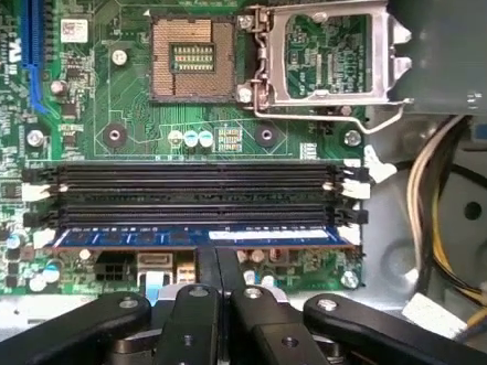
Which half of the picture would contain the ram, left or right, after a flip that keeps the left and right edges where they are? Left.
From the camera's own point of view, is the ram toward its right or left? Left.
